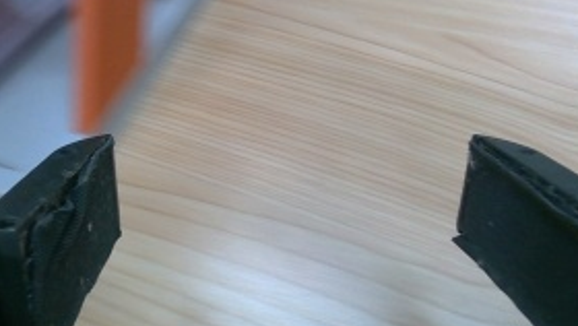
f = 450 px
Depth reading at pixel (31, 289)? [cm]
about 6 cm
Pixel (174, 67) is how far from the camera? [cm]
about 18 cm
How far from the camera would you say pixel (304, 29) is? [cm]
about 19 cm
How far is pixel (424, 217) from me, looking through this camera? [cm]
about 15 cm
